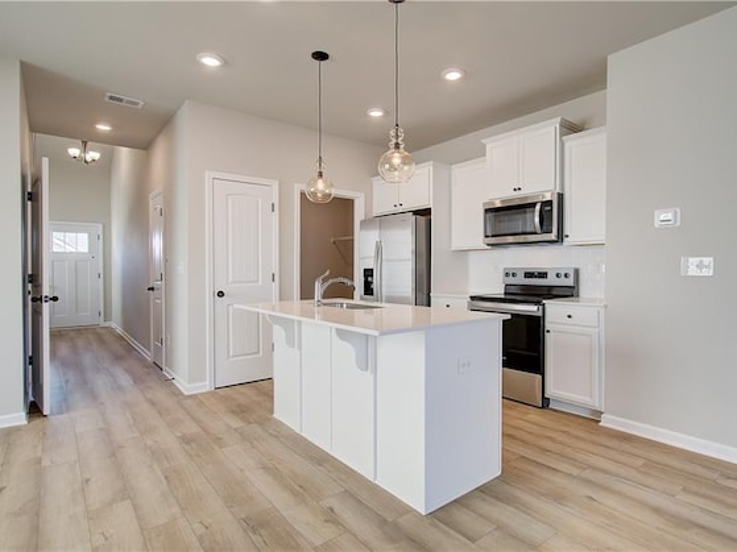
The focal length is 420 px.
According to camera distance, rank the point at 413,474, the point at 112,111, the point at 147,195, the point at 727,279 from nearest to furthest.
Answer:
the point at 413,474, the point at 727,279, the point at 112,111, the point at 147,195

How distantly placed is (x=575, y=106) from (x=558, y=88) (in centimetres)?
34

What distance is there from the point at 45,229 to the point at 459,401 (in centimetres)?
354

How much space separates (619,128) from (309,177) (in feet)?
10.0

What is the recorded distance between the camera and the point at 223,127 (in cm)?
420

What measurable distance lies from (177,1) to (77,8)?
642mm

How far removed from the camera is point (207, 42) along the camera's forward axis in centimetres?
297

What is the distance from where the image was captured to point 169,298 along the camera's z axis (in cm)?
459

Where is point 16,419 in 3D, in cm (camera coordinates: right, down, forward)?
(-264, 108, 325)

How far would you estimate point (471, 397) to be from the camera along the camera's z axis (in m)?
2.21

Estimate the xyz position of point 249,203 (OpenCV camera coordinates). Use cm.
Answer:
(-121, -74, 437)

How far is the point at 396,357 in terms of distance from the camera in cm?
216

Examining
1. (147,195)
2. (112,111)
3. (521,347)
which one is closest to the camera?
(521,347)

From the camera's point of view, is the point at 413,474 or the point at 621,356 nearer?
the point at 413,474

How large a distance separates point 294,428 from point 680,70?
3.58m

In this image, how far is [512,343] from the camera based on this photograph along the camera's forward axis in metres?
3.68

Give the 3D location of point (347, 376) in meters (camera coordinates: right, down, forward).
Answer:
(-0.12, 0.60, 2.53)

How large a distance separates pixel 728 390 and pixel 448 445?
1.83m

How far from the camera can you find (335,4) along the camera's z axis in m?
2.52

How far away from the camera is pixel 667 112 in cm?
276

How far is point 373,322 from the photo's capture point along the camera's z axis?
2.09 m

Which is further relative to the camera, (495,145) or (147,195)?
(147,195)

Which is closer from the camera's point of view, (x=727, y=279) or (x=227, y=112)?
(x=727, y=279)
